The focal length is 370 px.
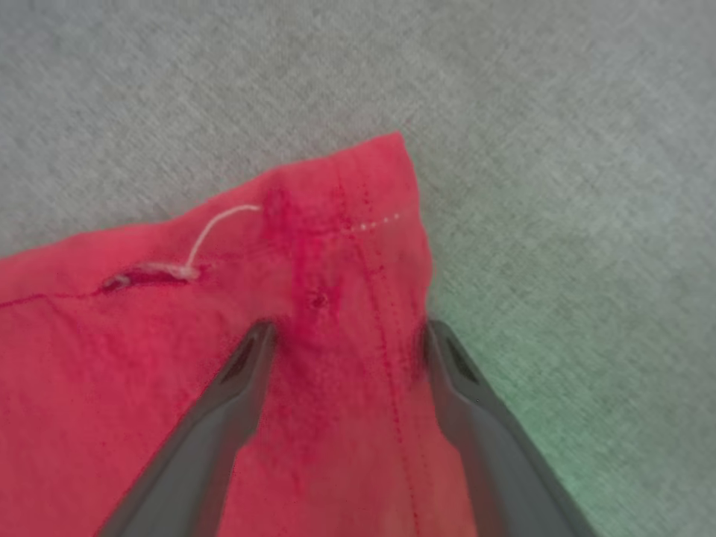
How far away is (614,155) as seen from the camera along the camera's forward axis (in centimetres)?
10.9

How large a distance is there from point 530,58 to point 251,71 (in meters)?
0.082

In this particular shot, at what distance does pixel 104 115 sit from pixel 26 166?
0.101ft

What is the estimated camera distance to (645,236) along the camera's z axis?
0.109 m

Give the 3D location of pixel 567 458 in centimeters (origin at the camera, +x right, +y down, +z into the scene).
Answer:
(6.2, 5.6, 11.1)

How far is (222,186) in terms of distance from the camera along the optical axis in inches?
4.30

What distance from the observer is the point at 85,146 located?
10.9 centimetres

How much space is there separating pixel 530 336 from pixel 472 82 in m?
0.076

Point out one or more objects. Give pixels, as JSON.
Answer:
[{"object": "loose white thread", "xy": [202, 237]}]

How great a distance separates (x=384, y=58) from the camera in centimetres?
10.8

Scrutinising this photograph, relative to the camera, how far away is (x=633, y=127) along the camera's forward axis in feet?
0.356

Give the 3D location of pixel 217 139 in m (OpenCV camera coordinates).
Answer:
(-0.042, -0.039, 0.109)

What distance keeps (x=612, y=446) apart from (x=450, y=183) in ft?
0.300

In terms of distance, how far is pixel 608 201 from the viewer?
0.109 meters

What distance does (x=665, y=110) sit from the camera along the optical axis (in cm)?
10.9
